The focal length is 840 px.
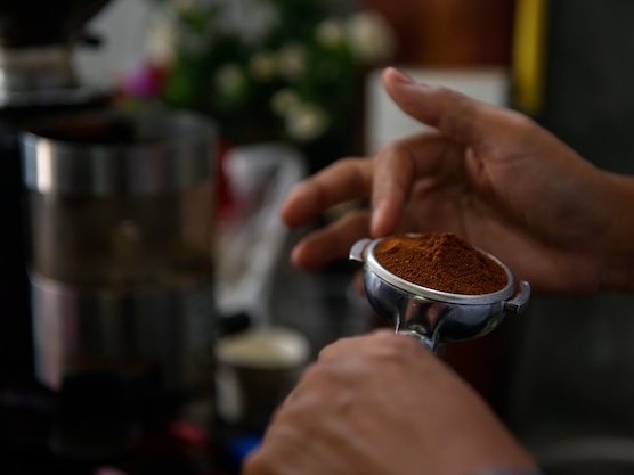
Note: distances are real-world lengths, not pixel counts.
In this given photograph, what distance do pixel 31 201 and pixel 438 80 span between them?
83cm

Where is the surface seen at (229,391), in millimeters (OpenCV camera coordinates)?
(-115, 203, 1105)

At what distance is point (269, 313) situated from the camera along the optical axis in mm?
1285

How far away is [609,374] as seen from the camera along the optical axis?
1.71 meters

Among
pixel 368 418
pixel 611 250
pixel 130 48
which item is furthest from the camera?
pixel 130 48

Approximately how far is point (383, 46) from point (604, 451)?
2.97 ft

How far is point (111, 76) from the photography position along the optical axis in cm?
174

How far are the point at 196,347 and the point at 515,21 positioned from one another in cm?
100

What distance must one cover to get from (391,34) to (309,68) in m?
0.18

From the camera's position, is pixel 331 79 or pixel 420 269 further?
pixel 331 79

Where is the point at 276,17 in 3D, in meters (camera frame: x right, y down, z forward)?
(-0.08, -0.46, 1.74)

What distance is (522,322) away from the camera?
1.64 meters

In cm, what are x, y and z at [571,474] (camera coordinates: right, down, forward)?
(48, 44, 155)

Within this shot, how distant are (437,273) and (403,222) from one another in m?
0.28

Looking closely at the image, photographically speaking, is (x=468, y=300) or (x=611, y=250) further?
(x=611, y=250)

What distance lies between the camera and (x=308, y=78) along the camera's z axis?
1626mm

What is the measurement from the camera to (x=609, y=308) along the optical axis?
1.67 m

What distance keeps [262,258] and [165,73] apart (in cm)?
55

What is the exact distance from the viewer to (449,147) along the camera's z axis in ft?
2.55

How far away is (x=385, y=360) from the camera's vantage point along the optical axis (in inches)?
17.6

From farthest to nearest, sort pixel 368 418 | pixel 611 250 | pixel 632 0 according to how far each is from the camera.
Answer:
pixel 632 0
pixel 611 250
pixel 368 418

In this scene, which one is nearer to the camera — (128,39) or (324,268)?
(324,268)

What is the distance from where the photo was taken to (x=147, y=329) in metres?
0.82
